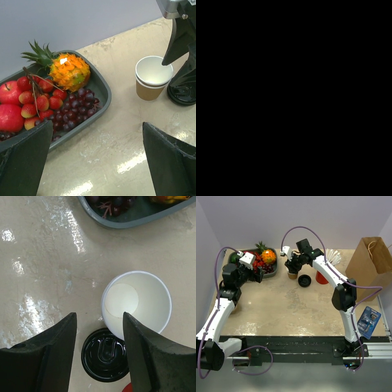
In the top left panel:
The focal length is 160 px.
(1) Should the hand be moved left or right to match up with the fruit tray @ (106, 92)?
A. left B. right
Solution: B.
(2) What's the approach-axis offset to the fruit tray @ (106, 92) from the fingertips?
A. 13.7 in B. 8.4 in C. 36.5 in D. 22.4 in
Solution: B.
